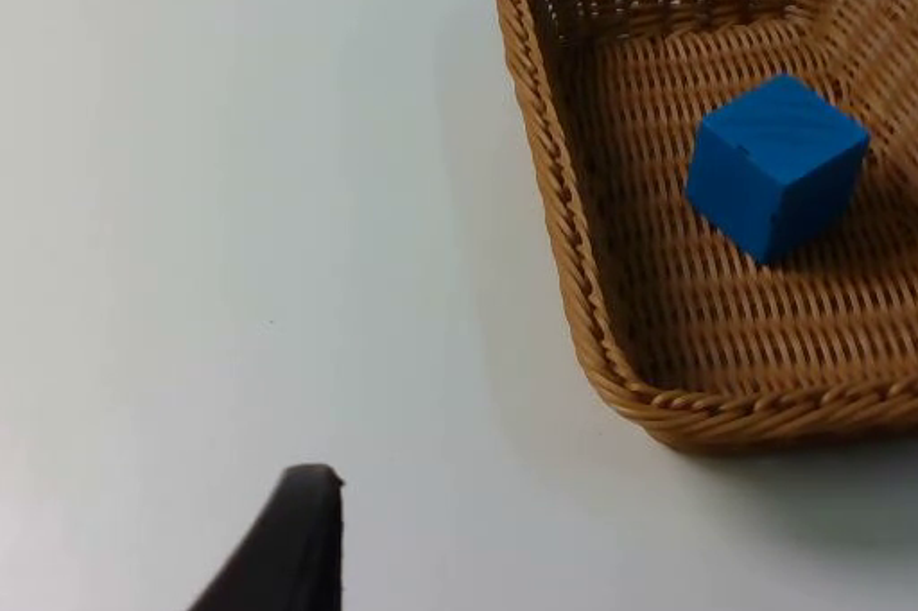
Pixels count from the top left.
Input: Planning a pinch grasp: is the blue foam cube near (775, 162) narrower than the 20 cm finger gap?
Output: yes
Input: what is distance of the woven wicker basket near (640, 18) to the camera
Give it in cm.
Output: Maybe 59.1 cm.
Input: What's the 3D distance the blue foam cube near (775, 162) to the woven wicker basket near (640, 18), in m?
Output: It comes to 0.164 m.
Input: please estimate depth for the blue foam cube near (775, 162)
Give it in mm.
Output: The blue foam cube near (775, 162) sits about 452 mm away.
